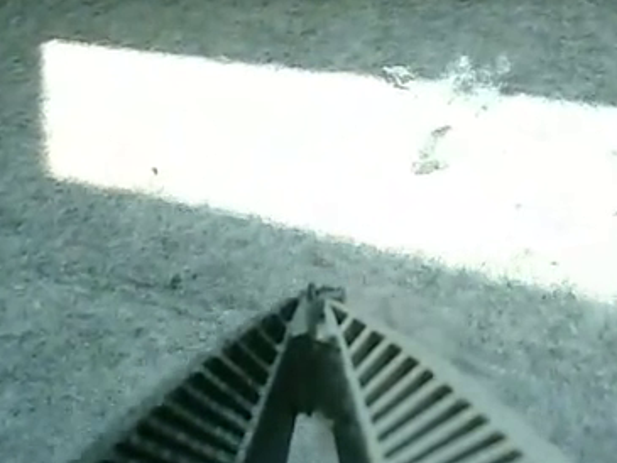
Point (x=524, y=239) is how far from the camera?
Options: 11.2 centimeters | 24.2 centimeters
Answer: 24.2 centimeters
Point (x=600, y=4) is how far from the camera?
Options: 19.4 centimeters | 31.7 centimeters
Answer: 31.7 centimeters
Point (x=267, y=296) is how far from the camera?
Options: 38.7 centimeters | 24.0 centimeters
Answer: 24.0 centimeters
